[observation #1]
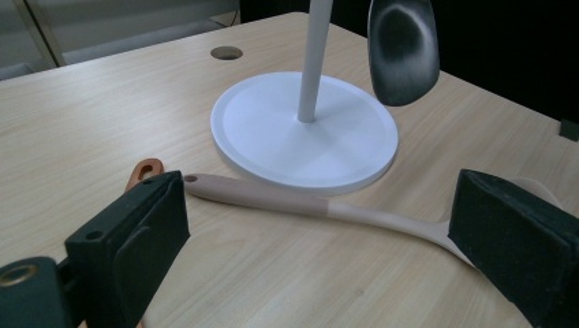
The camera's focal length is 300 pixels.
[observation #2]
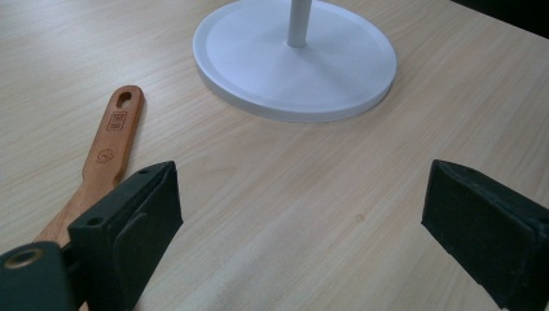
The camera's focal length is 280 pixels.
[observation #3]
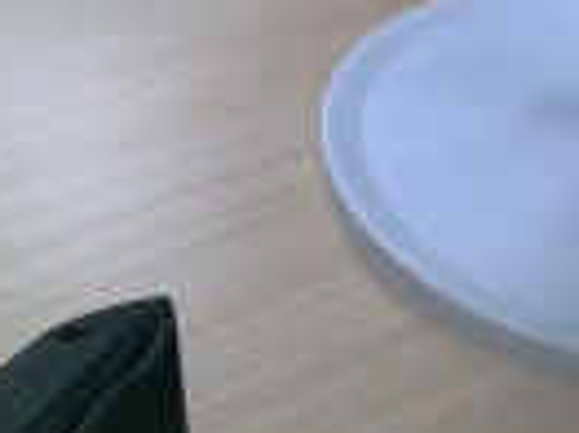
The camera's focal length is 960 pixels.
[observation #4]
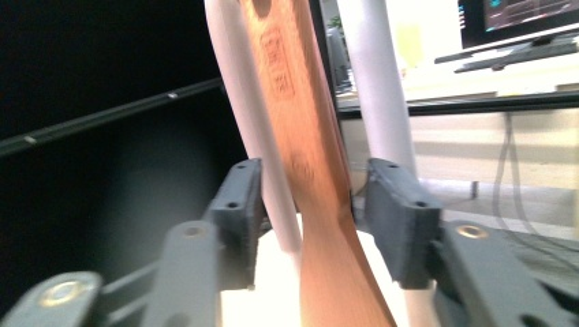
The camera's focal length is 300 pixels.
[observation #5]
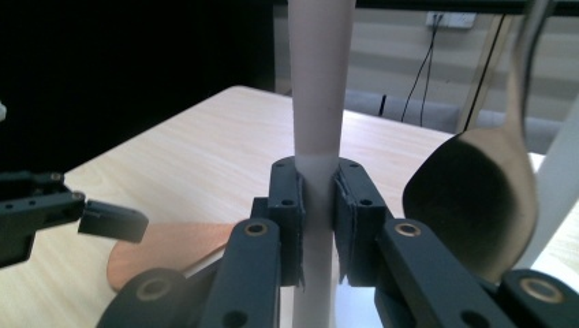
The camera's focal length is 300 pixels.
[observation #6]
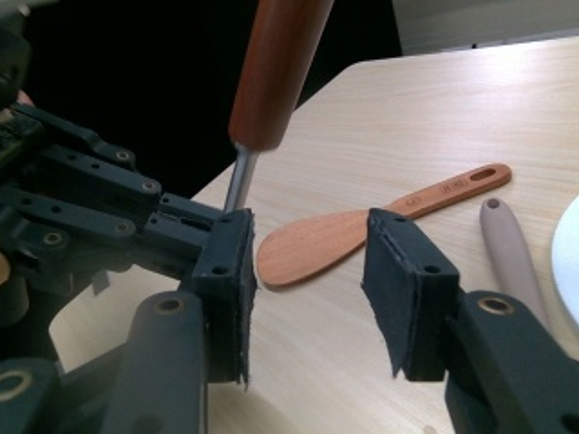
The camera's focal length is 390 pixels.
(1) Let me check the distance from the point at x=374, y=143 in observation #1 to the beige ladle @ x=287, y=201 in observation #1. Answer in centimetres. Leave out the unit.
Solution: 12.8
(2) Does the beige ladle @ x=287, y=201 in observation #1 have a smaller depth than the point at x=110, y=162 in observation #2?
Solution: No.
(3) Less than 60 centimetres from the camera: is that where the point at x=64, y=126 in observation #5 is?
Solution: No.
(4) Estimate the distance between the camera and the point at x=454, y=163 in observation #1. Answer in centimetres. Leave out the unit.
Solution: 32.0
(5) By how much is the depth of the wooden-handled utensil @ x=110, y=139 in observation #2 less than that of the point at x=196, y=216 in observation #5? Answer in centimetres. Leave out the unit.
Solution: 14.1
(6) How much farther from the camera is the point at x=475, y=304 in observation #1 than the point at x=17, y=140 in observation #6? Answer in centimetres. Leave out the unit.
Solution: 6.3
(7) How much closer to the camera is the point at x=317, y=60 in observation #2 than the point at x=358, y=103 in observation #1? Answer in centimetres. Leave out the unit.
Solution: 9.0
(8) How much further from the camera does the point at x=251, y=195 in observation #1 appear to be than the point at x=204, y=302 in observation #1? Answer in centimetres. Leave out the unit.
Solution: 5.0
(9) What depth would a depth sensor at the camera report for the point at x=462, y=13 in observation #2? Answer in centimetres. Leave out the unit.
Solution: 38.9
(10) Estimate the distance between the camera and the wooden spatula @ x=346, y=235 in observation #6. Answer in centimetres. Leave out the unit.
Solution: 33.4
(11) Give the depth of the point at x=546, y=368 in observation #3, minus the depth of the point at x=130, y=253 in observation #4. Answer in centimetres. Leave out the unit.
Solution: -99.4
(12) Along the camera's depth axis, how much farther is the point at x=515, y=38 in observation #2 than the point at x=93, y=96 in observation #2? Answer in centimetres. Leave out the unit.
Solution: 11.7
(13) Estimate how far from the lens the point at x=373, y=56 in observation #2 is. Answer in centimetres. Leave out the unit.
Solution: 28.8
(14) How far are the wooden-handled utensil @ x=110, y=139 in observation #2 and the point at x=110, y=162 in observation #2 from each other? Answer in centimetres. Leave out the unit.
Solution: 2.1
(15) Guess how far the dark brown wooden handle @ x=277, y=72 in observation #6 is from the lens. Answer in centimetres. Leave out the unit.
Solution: 11.3
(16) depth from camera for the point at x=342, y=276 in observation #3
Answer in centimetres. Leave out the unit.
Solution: 27.8
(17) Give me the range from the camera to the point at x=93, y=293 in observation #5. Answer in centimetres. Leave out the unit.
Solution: 26.9
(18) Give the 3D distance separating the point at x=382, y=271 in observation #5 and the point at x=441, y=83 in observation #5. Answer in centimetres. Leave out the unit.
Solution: 149.3
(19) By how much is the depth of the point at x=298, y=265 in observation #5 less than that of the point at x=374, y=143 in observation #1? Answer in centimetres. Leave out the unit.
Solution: 24.3
